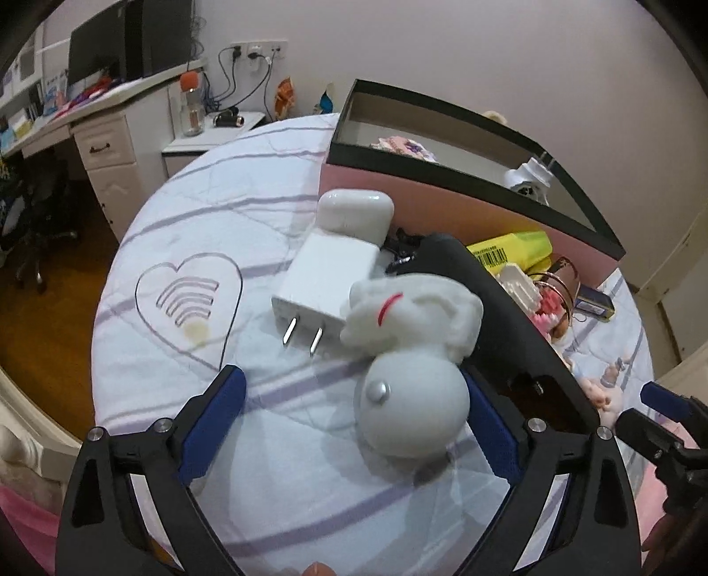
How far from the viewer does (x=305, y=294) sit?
0.120 m

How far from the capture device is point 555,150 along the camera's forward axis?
946mm

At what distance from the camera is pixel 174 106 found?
0.679 m

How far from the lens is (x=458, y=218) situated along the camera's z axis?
0.521 feet

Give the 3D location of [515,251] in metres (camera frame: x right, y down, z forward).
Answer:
(0.103, -0.025, 0.144)

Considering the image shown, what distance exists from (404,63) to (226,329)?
117.2 cm

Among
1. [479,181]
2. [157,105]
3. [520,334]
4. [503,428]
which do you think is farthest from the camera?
[157,105]

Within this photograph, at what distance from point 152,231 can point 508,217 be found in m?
0.236

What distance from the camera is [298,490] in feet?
0.275

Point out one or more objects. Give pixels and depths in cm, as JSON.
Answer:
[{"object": "white plug charger", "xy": [328, 279], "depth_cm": 12.7}, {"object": "white round-bodied figurine", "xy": [412, 399], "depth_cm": 7.9}, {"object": "white earbud case", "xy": [356, 212], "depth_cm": 14.0}]

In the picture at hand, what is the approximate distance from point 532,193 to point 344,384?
0.255 metres

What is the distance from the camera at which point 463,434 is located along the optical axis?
0.352 feet

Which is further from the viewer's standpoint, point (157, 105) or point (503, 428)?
point (157, 105)

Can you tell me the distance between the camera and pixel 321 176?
14.6cm

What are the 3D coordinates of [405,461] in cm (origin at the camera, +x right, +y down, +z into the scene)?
(2.5, 7.2, 9.7)

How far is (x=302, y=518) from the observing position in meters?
0.077

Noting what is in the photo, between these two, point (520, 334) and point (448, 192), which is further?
point (448, 192)

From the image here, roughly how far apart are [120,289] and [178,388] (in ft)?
0.247
